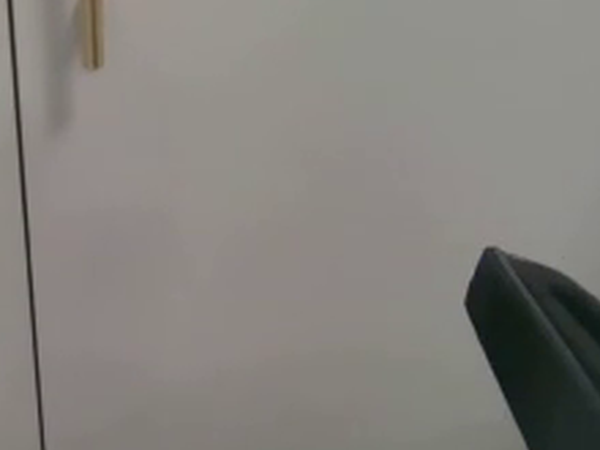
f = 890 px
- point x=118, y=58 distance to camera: 18 inches
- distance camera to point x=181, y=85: 19 inches
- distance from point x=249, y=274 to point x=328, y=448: 7 inches
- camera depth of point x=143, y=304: 21 inches
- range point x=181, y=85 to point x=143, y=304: 6 inches
